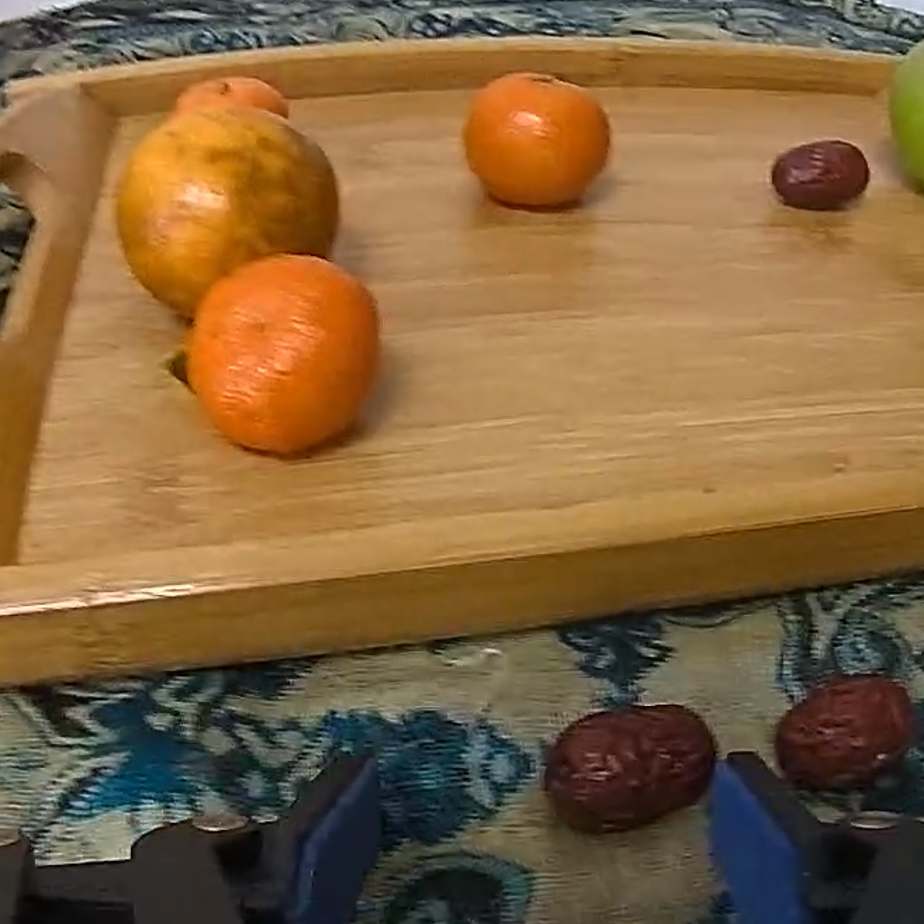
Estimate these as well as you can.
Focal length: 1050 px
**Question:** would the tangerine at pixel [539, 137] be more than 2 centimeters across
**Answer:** yes

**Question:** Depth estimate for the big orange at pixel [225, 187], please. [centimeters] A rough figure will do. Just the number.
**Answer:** 21

